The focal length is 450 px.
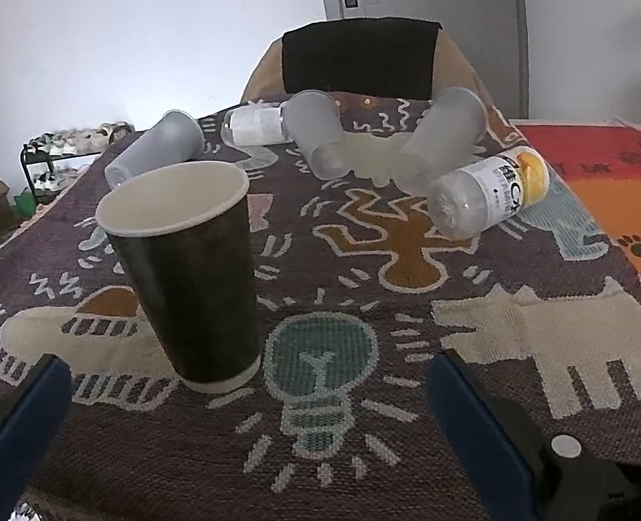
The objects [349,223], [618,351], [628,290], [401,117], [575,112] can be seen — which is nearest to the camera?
[618,351]

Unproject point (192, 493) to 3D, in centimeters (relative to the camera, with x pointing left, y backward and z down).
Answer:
(6.7, -22.4, 13.4)

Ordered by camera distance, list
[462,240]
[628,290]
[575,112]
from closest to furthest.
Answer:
[628,290], [462,240], [575,112]

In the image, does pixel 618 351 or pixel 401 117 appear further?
pixel 401 117

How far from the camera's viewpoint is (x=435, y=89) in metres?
0.775

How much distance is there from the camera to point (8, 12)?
5.488ft

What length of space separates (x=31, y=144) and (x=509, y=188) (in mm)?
2307

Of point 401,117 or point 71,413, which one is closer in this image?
point 71,413

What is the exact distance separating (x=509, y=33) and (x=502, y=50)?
8.6 cm

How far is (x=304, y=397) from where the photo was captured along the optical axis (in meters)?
0.279

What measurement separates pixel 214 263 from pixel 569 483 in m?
0.194

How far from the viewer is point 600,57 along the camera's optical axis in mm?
1085

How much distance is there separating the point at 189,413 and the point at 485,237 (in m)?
0.300

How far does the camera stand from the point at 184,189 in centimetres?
25.4

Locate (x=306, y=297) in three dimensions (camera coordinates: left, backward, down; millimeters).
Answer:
(11, -366, 30)

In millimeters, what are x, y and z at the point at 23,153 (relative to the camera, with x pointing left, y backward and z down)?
(1542, -1932, -551)

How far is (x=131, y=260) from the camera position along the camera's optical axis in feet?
0.706

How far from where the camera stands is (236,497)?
22.3 cm

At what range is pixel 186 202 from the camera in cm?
25.1

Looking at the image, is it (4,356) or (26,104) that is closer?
(4,356)

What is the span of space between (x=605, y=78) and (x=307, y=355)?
4.337 ft

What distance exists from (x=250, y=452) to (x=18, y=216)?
2805mm

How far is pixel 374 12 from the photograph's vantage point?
169.0 cm
